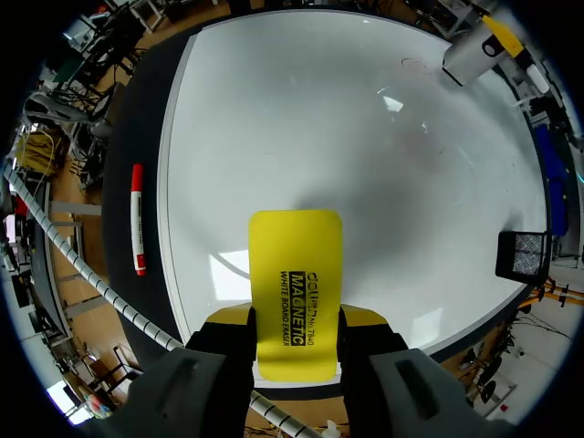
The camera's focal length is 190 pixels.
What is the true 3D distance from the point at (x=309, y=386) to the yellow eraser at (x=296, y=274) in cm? 20.0
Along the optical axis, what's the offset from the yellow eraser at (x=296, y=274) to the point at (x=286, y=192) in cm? 8.4
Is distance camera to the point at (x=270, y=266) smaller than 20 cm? yes
